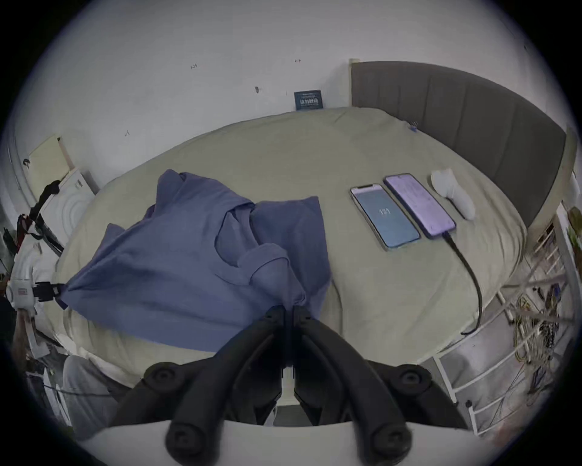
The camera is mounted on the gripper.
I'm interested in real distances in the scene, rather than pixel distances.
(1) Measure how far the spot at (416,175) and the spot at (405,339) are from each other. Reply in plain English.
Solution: Approximately 338 mm.
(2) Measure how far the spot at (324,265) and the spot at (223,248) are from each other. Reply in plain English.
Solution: Approximately 135 mm.
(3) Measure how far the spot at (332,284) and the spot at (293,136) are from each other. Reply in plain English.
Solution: Approximately 489 mm.
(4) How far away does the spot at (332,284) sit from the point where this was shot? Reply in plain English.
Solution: Maybe 199 mm.
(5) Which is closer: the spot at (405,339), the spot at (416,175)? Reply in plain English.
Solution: I'd say the spot at (405,339).
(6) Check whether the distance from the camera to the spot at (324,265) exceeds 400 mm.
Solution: No.
